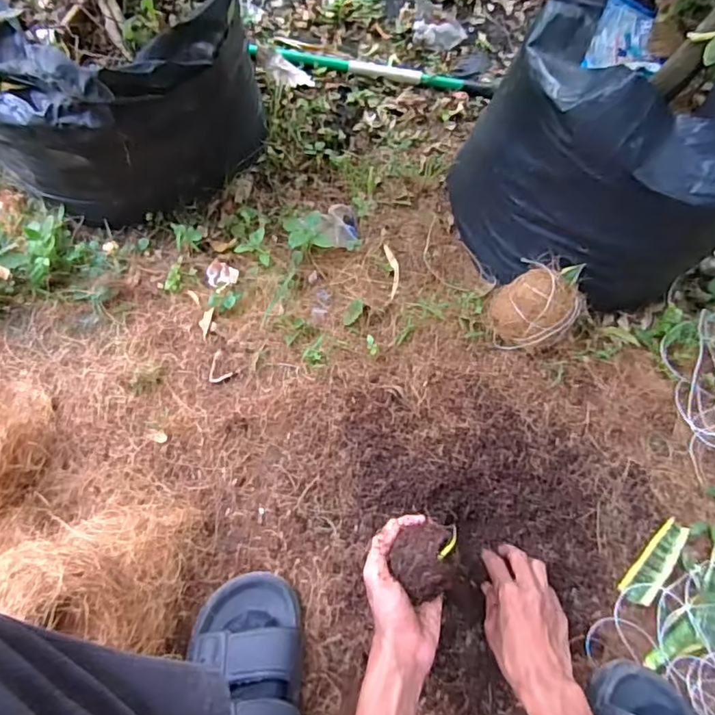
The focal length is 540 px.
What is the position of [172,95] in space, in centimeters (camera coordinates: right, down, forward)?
(-21.2, -29.9, 58.5)

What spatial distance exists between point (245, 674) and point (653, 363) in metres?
0.608

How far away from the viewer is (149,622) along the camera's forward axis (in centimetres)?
49.9

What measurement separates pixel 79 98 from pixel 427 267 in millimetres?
481

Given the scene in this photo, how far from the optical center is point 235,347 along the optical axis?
0.674 metres

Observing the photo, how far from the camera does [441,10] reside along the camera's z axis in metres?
1.048

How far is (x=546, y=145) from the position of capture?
0.605m

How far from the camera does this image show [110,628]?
46.5 cm

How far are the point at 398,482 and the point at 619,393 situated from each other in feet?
1.099

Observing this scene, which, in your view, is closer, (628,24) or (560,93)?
(560,93)

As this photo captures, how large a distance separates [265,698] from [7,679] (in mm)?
318

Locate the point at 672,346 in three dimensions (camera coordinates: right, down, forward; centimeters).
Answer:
(41.0, -1.7, 75.6)

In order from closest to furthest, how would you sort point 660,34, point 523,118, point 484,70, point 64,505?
point 64,505 → point 523,118 → point 660,34 → point 484,70

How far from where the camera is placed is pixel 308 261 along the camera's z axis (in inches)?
28.96

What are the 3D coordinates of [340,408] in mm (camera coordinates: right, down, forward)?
(-23, 59, 659)

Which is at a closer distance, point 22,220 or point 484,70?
point 22,220

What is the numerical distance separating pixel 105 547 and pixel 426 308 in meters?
0.476

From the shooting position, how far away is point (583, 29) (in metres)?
0.636

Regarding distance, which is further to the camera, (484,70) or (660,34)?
(484,70)

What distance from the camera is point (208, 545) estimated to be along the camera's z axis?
23.26 inches

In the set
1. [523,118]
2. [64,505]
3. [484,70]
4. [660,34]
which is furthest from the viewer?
[484,70]

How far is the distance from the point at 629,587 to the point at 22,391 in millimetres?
712

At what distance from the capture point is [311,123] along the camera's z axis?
86.3cm
